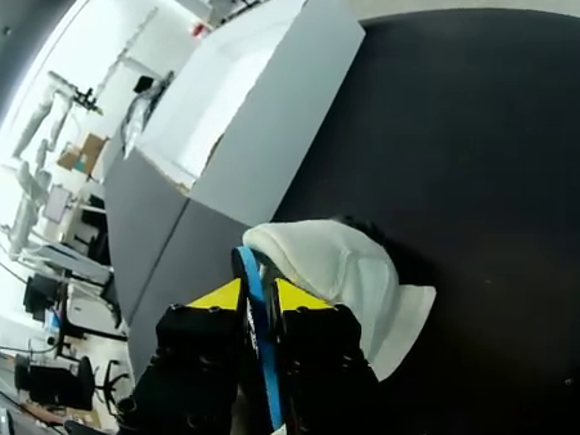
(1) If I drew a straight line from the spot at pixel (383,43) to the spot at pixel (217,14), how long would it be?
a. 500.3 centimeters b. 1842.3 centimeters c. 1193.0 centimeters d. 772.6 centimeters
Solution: a
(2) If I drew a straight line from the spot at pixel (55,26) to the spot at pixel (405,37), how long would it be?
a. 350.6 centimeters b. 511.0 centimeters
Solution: b
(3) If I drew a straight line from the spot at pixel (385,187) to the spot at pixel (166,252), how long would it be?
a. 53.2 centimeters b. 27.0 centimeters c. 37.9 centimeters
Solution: c
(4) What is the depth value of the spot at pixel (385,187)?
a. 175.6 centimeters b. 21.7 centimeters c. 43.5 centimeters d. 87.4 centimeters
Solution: b
